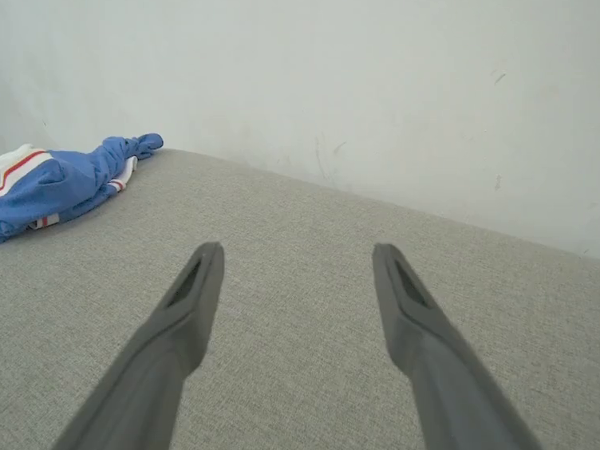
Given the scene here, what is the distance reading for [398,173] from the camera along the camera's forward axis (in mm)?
561

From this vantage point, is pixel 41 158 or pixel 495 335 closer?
pixel 495 335

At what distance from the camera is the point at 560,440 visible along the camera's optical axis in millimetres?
202

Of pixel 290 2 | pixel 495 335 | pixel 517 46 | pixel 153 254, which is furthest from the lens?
pixel 290 2

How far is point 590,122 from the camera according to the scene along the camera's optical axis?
40.9 centimetres

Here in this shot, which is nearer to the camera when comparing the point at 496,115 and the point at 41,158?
the point at 41,158

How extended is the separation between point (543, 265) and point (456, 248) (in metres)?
0.074

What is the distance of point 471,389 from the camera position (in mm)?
66

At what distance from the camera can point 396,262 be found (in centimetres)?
10.0

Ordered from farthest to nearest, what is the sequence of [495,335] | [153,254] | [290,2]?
[290,2] → [153,254] → [495,335]

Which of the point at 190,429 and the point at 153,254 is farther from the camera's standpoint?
the point at 153,254

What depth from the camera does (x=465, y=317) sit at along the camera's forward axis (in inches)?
10.85

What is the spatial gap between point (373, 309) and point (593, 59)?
34.6 cm

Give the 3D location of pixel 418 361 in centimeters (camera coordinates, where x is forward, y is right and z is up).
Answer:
(7.8, 2.3, -2.6)

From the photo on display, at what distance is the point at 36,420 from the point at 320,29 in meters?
0.504

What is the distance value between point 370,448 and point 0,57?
4.069ft

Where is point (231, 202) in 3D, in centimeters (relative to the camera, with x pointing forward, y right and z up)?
(42.0, -7.3, 2.4)

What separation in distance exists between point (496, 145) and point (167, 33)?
1.793 feet

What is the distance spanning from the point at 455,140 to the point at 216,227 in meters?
0.320

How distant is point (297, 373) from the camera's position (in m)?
0.237

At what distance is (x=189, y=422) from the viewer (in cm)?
21.5

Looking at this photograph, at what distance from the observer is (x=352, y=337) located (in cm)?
25.8

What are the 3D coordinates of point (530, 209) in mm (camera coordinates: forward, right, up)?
(488, 286, 19)
